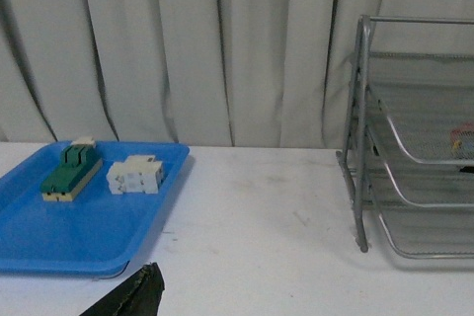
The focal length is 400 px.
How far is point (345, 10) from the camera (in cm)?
59.6
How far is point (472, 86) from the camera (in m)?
0.66
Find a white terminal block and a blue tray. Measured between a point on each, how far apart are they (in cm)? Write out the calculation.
White terminal block: pixel (138, 174), depth ≈ 59.5 cm
Blue tray: pixel (120, 221), depth ≈ 54.9 cm
Difference in the image plane ≈ 6.8 cm
Depth difference = 59.5 - 54.9 = 4.6 cm
Distance = √(difference in the image plane² + depth difference²) = √(6.8² + 4.6²) = 8.2 cm
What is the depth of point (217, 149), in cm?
74.4
